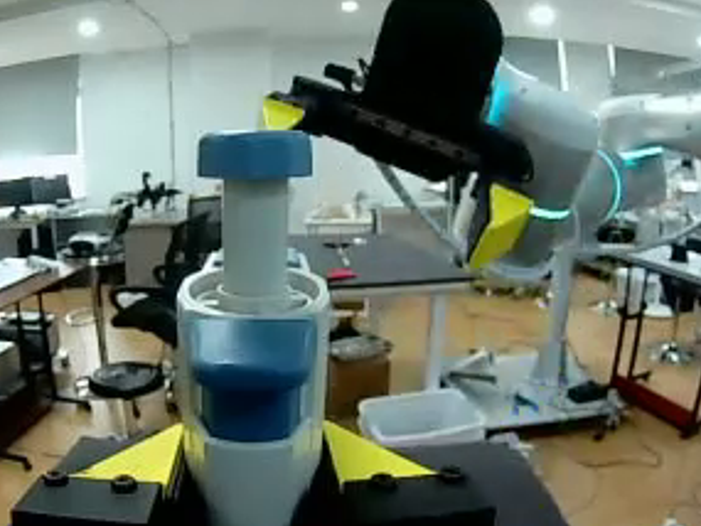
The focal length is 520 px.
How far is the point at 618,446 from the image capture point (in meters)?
2.015

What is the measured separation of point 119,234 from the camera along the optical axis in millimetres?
2461

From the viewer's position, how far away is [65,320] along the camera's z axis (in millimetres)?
3490

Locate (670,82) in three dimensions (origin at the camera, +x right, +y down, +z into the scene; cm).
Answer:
(413.0, -211.8, 538.6)

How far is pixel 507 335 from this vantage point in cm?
350.0

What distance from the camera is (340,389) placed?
7.752 feet

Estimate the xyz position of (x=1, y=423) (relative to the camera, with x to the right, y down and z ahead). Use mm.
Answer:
(-1568, 786, 1936)

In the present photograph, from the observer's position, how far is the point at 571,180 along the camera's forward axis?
1.347 ft

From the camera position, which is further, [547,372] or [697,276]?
[547,372]

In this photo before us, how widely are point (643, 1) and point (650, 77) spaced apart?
2.154 m

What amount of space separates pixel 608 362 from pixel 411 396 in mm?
1729

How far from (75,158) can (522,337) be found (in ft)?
15.103

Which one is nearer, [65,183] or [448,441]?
[448,441]

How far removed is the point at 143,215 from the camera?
4143mm

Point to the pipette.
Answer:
(249, 433)

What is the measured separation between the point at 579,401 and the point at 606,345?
118.5 cm

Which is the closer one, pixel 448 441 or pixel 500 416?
pixel 448 441

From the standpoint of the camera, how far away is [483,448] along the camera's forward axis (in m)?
0.752
